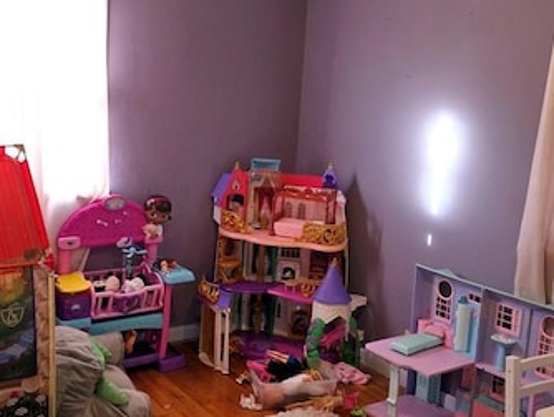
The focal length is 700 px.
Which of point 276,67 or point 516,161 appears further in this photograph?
point 276,67

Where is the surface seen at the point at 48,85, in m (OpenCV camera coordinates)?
(-1.04, -0.56, 3.15)

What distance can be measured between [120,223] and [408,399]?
1.62 meters

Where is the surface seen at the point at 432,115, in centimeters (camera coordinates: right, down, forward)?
(72, -43, 329)

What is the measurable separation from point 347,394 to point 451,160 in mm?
1214

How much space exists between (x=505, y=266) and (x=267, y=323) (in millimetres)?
1386

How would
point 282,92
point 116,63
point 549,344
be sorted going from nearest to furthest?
point 549,344
point 116,63
point 282,92

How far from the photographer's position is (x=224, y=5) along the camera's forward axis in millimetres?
3702

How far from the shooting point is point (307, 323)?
3.79 m

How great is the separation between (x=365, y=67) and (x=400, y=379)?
1.57m

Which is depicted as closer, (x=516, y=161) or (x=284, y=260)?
(x=516, y=161)

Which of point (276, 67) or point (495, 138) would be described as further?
point (276, 67)

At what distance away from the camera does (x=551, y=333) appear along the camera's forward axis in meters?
2.82

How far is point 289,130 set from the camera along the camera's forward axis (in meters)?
4.10

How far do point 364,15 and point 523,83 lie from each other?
3.37ft

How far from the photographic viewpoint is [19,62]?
3027mm

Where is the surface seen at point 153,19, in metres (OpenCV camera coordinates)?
(-0.62, -0.95, 3.47)

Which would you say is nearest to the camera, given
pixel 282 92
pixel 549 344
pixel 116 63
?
pixel 549 344

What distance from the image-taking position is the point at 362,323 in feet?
12.5

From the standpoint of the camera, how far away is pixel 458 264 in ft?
10.6

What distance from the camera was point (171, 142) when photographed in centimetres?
367

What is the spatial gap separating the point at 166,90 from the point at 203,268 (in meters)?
1.02

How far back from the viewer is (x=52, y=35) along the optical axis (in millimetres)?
3111
